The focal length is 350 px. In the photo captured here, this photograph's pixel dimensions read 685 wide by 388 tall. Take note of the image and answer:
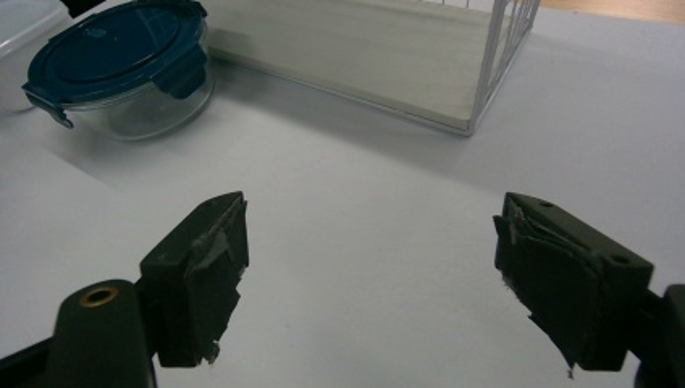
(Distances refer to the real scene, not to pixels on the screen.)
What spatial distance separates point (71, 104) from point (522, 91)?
0.36 metres

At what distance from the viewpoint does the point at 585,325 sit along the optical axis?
67 mm

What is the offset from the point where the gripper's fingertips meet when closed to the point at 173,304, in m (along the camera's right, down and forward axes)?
(-0.041, 0.015, -0.046)

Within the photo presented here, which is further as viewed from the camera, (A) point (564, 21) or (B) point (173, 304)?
(A) point (564, 21)

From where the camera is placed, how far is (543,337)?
184 mm

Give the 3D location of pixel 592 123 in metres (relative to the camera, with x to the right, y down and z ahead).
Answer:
(0.188, -0.053, 0.262)

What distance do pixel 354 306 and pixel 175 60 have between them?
0.22 metres

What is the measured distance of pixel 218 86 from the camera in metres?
0.35

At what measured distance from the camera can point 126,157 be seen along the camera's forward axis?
309 millimetres

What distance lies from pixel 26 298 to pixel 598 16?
1.725 ft

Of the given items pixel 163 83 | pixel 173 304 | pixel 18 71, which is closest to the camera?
pixel 173 304

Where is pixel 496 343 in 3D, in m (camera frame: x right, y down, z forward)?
(0.082, 0.080, 0.185)

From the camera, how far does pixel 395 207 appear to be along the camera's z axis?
24.3cm

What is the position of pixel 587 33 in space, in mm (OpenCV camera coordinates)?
(226, -148, 320)

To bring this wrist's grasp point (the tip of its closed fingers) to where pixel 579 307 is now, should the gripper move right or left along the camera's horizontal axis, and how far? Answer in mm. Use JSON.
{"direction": "right", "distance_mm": 38}

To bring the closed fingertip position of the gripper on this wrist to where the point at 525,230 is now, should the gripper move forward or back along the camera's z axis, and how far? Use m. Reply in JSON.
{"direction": "back", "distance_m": 0.030}

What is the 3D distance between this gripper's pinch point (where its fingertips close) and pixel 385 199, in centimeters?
13.7

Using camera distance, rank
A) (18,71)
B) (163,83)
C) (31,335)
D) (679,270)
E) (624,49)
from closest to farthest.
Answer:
(679,270) → (31,335) → (163,83) → (624,49) → (18,71)

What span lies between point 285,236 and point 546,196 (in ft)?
0.58

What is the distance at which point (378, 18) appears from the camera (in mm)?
359

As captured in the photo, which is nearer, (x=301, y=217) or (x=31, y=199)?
(x=301, y=217)

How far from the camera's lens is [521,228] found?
0.08 meters

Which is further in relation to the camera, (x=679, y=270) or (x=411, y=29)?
(x=411, y=29)

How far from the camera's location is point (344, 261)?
22.5cm

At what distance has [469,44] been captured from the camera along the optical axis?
1.029 feet

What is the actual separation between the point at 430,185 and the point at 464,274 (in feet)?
0.22

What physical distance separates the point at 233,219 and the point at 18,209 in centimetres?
31.4
